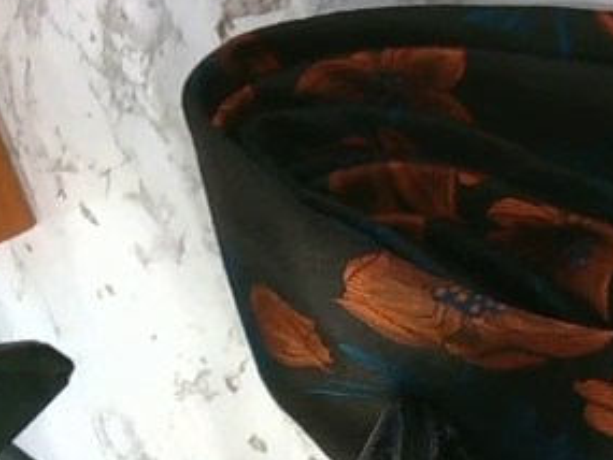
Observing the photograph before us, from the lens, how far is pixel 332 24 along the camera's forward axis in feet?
0.554

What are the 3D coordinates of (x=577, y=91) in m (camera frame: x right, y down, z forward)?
(0.045, -0.023, 0.138)

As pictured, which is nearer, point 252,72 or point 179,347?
point 252,72

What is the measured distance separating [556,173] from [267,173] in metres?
0.049

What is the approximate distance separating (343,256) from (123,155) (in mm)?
167

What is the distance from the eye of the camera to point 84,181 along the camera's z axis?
0.313 meters

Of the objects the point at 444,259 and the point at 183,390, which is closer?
the point at 444,259

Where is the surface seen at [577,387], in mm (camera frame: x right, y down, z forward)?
(39, 23, 115)

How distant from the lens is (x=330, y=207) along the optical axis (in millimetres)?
138

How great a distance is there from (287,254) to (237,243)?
0.59 inches

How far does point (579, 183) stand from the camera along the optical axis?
0.139 meters

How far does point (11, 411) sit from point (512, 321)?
0.141 metres

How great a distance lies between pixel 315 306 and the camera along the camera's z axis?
140 millimetres

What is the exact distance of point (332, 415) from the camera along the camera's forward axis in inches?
5.85

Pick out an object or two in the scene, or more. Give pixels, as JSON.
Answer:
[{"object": "long tie", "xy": [605, 269]}]

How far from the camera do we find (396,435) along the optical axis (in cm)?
12.5

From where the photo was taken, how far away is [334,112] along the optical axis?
0.164 metres
